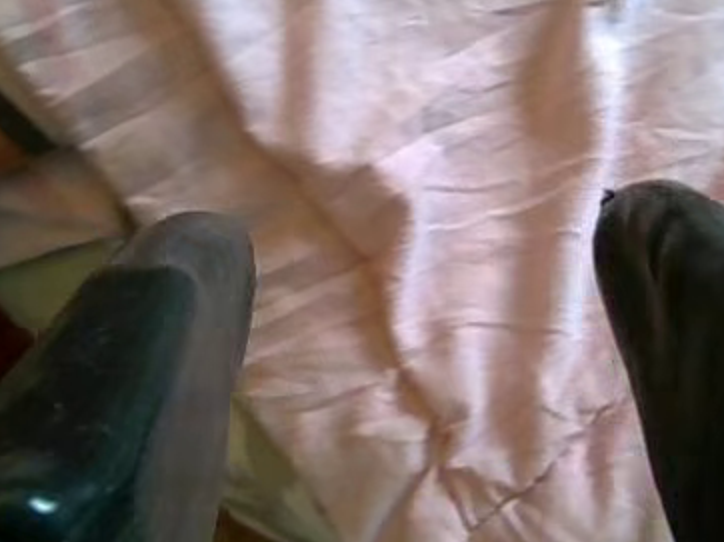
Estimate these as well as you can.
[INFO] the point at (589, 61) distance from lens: 264 millimetres
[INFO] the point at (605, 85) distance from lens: 263 millimetres
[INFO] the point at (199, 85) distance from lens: 255 millimetres
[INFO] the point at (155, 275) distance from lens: 74 millimetres
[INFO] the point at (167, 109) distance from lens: 258 millimetres
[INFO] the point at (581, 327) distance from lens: 255 millimetres
